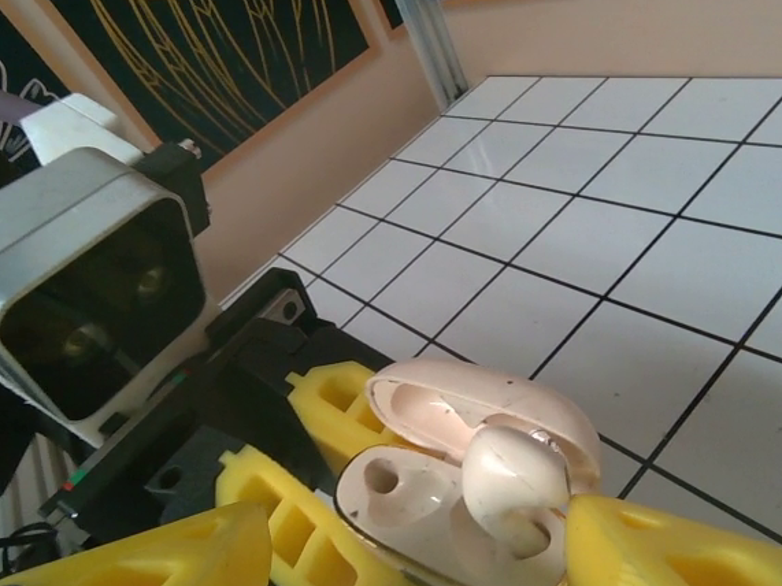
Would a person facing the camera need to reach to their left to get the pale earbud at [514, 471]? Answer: yes
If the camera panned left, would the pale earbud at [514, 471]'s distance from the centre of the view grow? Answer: yes
